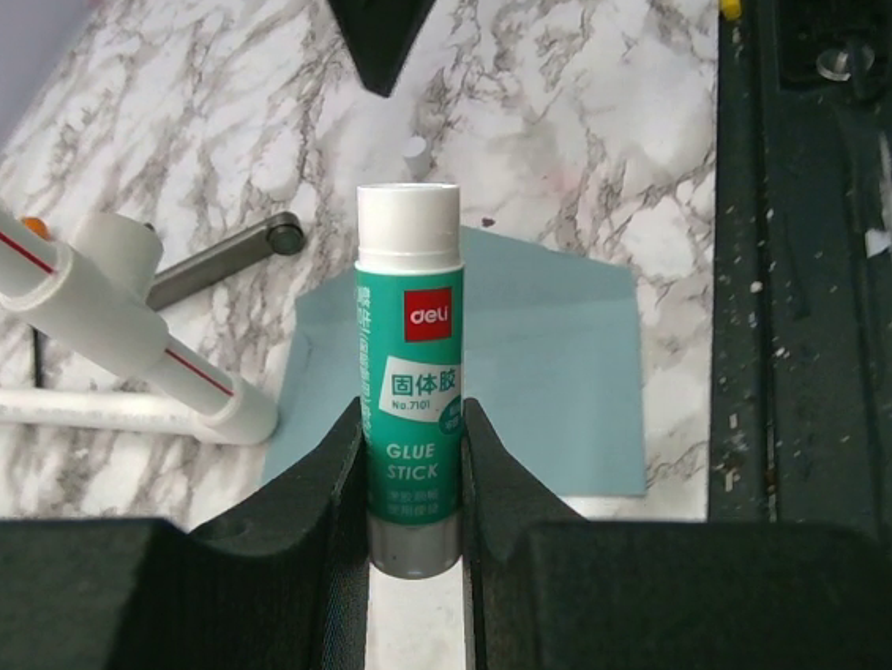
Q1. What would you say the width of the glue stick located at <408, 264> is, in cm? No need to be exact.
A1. 2 centimetres.

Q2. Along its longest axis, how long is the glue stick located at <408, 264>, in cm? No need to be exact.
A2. 7 centimetres.

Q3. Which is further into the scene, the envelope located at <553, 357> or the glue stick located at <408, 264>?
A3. The envelope.

